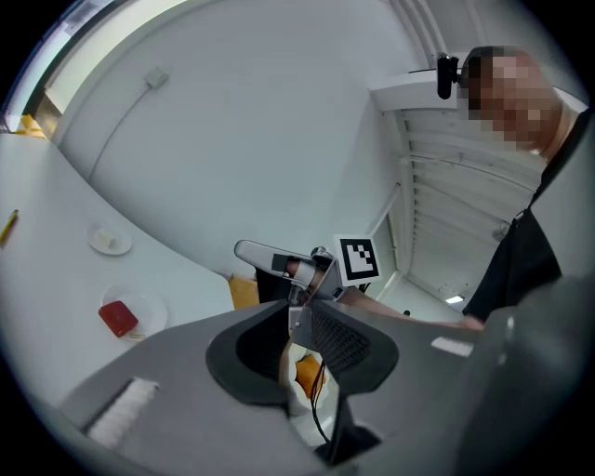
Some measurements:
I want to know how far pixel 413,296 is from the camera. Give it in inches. 146.6in
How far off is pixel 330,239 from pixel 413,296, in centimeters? 486.4cm
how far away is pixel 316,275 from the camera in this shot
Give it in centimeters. 16.9cm
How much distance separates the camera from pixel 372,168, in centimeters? 110.3cm
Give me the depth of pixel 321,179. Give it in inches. 33.8in
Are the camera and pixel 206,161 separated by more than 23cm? yes
